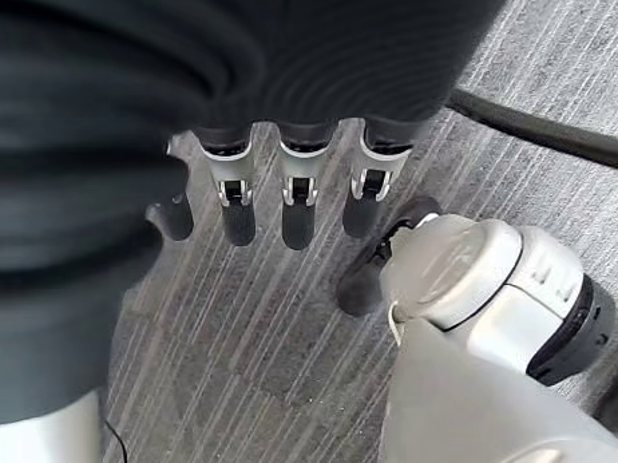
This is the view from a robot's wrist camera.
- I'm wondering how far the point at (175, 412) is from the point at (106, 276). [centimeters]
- ~74.5 cm.
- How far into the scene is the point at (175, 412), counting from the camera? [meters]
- ~0.698 m.
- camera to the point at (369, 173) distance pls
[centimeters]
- ~16.4 cm.
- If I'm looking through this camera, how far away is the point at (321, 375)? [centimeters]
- ~64.1 cm.
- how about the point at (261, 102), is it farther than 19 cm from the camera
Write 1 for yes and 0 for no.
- 0
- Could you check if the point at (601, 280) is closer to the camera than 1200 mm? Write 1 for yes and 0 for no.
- 1
